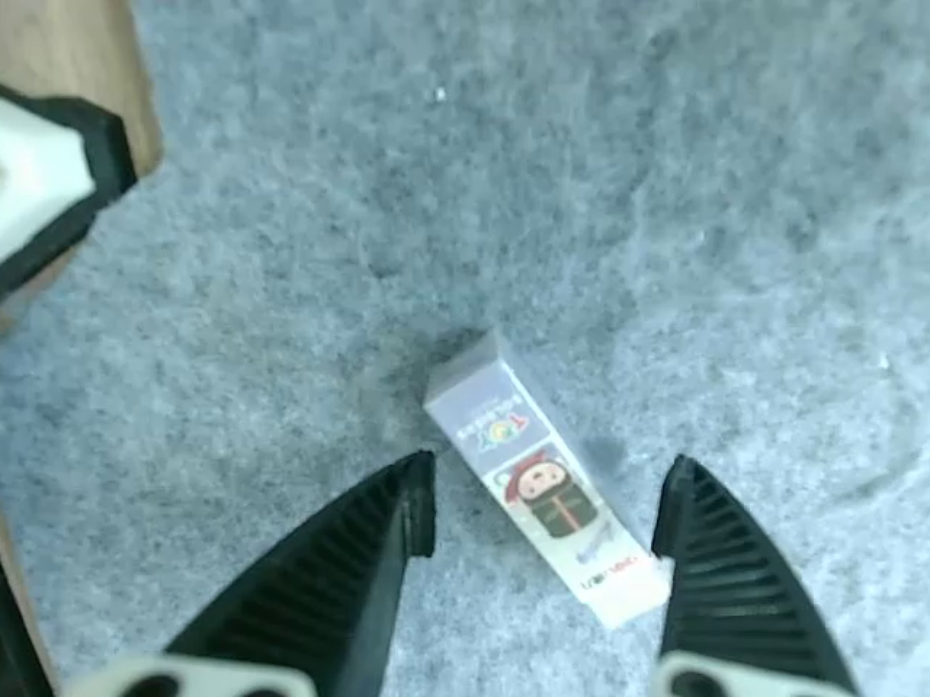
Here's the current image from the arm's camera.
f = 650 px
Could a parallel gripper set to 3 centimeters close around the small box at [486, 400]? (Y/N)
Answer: Y.
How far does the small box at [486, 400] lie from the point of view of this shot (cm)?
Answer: 11.0 centimeters.
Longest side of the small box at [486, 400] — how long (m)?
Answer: 0.060 meters.
